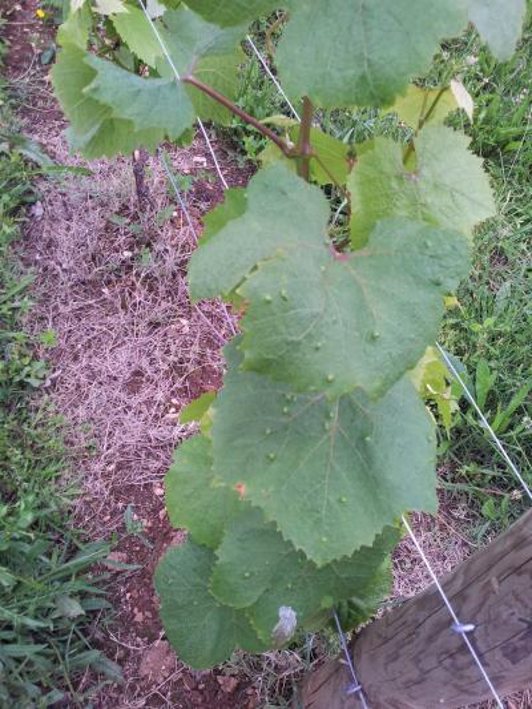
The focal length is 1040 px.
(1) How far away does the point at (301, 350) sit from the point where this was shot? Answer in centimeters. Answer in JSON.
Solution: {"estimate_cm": 48.2}
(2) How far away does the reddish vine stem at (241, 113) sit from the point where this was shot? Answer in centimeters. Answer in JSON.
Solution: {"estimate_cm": 58.1}
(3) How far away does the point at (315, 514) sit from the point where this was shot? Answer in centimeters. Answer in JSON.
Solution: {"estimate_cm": 55.8}
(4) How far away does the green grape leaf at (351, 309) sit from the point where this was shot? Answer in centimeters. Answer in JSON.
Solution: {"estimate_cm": 49.0}
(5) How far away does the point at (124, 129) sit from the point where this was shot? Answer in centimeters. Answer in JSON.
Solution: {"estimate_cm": 64.7}
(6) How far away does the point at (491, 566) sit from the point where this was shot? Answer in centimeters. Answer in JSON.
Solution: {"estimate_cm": 57.1}
